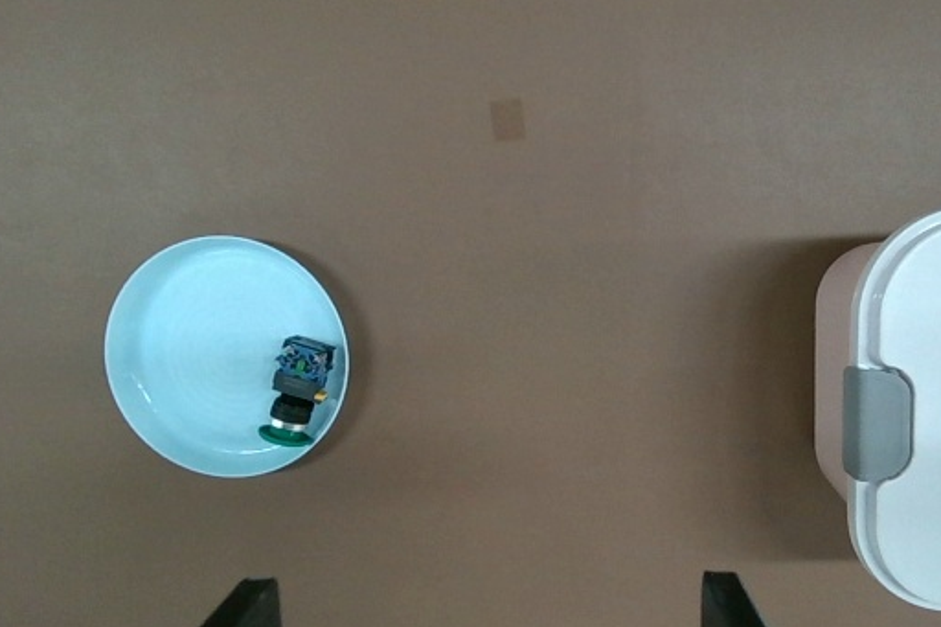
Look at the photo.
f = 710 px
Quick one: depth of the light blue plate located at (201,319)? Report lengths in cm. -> about 54.7cm
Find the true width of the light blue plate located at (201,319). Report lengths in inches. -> about 7.2in
